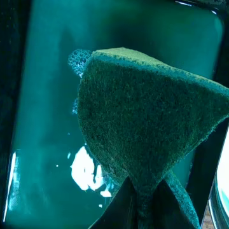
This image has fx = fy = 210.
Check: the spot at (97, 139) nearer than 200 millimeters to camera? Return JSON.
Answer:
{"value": true}
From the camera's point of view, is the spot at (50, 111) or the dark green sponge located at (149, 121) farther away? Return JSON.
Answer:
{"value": "spot at (50, 111)"}
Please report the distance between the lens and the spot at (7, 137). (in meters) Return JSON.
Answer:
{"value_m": 0.197}
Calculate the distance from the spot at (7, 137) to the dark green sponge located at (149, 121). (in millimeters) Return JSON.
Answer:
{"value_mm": 152}
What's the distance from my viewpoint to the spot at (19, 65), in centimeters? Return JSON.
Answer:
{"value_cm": 19.0}
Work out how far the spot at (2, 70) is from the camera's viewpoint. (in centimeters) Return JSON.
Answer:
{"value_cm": 17.1}
